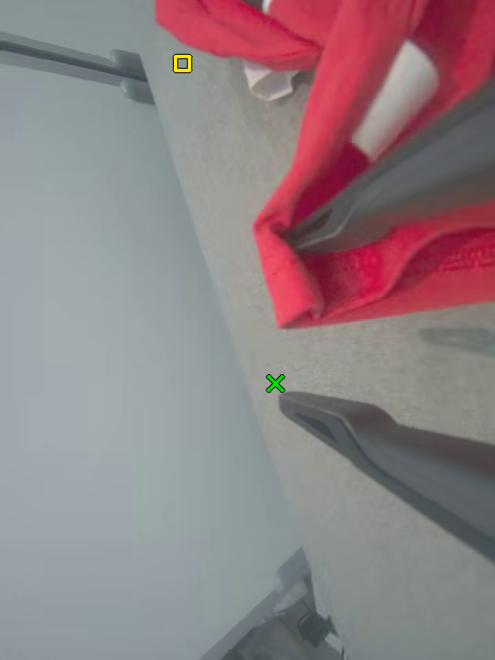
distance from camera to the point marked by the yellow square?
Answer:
0.27 meters
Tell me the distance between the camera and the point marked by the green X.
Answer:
0.27 meters
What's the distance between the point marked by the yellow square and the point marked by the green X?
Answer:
0.28 meters
